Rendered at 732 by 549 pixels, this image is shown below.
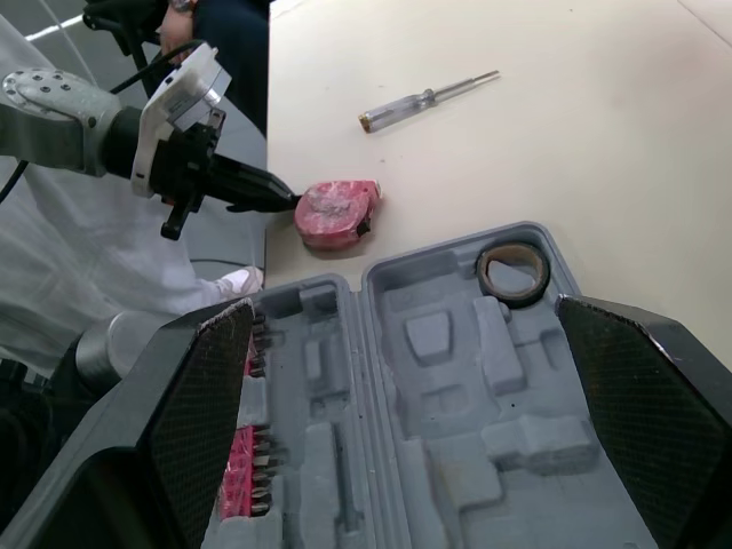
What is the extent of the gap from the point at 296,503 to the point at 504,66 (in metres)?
0.391

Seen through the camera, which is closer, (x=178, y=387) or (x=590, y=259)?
(x=178, y=387)

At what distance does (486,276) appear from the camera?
10.83 inches

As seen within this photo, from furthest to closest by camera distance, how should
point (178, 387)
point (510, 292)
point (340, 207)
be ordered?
point (340, 207), point (510, 292), point (178, 387)

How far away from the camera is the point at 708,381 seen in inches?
2.43

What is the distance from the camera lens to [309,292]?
0.295 m

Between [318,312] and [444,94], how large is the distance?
9.39 inches

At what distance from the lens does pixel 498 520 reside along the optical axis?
0.675 ft

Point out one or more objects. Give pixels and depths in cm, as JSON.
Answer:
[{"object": "case", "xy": [459, 376], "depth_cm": 25.1}]

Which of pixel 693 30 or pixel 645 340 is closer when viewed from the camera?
pixel 645 340

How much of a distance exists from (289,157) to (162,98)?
14.4cm

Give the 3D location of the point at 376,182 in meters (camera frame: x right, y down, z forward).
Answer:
(0.008, -0.073, 0.352)

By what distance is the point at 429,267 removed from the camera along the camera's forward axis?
292mm

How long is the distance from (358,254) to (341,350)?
0.082m

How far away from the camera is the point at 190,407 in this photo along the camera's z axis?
68mm

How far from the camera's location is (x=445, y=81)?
1.370ft

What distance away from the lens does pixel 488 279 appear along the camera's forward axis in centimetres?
27.5

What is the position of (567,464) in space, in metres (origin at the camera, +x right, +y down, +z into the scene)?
(0.096, 0.090, 0.211)
